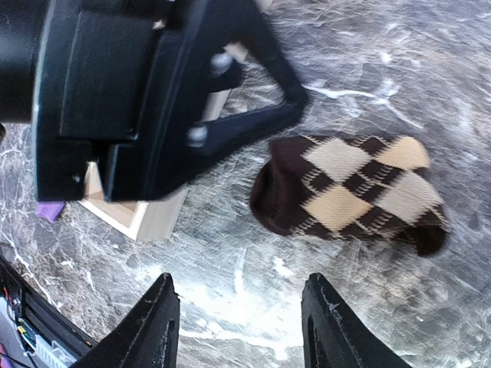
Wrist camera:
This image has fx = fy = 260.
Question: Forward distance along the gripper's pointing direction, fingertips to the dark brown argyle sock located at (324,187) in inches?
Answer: 4.1in

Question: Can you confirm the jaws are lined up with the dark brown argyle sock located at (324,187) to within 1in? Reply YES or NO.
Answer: NO

